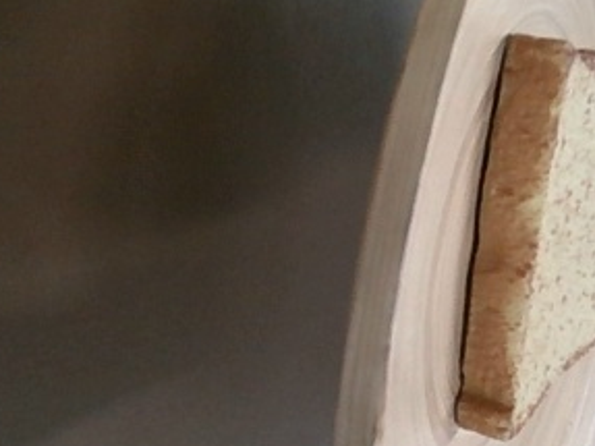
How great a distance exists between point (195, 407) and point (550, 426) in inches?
4.89

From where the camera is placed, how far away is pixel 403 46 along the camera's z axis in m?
0.338

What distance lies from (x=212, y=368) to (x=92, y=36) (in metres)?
0.119

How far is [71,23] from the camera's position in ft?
0.674

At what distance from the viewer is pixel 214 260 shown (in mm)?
267

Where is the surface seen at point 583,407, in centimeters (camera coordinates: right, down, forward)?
(11.2, 7.2, 29.9)

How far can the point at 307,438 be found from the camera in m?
0.344

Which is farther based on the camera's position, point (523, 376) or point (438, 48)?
point (523, 376)

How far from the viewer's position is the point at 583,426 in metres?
0.303

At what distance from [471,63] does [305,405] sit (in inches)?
7.80

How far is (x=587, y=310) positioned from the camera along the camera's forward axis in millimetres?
237

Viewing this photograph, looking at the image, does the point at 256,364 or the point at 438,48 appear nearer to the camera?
the point at 438,48

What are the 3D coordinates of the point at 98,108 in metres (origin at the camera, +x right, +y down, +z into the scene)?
(-0.050, -0.029, 0.217)

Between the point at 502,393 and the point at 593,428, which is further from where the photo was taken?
the point at 593,428

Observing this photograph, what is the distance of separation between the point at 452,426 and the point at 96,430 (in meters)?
0.104

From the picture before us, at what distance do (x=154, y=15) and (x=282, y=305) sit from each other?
12.2cm

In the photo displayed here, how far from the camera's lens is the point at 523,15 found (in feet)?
0.649

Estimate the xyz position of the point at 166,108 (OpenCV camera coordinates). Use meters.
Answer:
(-0.036, -0.032, 0.237)

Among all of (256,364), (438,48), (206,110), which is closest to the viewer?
(438,48)

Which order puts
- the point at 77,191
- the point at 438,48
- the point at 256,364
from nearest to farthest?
the point at 438,48 < the point at 77,191 < the point at 256,364

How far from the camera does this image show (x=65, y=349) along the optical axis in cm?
22.3

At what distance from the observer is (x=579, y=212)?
21.0cm

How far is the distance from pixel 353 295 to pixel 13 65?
10.6 cm
